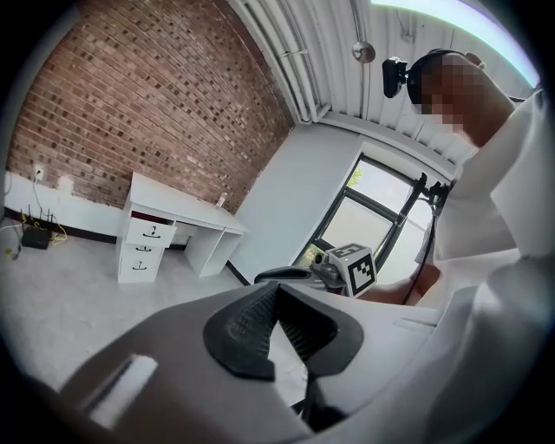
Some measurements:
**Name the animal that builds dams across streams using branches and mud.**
The beaver

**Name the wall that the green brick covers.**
The brick is reddish-brown, not green.

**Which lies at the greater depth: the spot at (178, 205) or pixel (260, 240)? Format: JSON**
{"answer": "pixel (260, 240)"}

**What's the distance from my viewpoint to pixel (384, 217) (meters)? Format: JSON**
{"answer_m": 1.58}

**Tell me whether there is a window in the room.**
Yes, there is a window with a dark frame.

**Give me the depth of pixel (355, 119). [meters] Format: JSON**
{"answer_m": 1.53}

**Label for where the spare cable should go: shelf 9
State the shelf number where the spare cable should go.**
Shelf 9

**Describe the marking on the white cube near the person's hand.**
It has a black-and-white square pattern like a fiducial marker.

